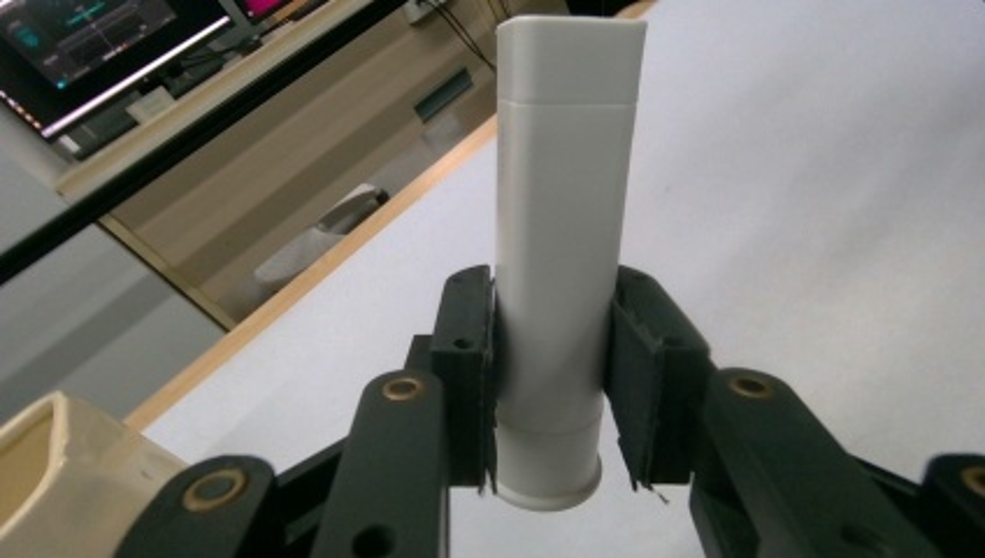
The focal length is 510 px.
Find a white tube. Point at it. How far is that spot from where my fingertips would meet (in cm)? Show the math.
Where the fingertips would meet: pixel (536, 312), depth ≈ 11.4 cm
White tube: pixel (570, 56), depth ≈ 7.5 cm
Ahead = object depth - fingertip depth = 7.5 - 11.4 = -3.9 cm
Right of the fingertips ≈ 0.2 cm
Down from the fingertips ≈ -4.1 cm
Straight-line distance = √(ahead² + right² + down²) = √((-3.9)² + 0.2² + (-4.1)²) = 5.7 cm
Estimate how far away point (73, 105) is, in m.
1.338
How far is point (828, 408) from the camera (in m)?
0.166
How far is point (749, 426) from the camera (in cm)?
6.2
